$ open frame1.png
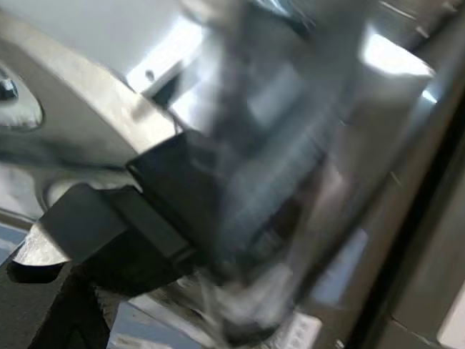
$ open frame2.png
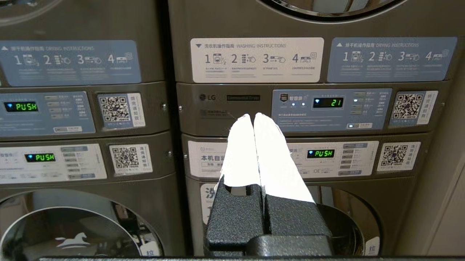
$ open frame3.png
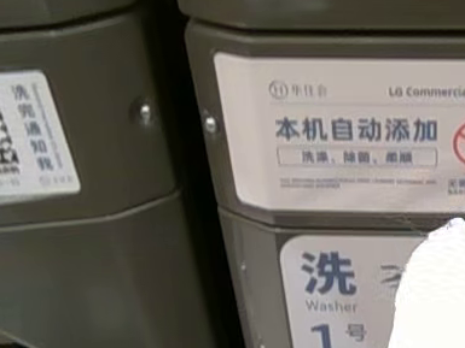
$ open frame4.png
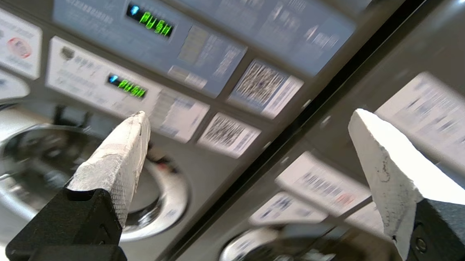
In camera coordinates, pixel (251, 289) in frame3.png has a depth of 22.3 inches.
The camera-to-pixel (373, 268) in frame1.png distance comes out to 20.5 inches.
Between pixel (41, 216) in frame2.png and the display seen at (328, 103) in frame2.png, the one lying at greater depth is pixel (41, 216) in frame2.png.
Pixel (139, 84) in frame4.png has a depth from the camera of 18.0 inches.
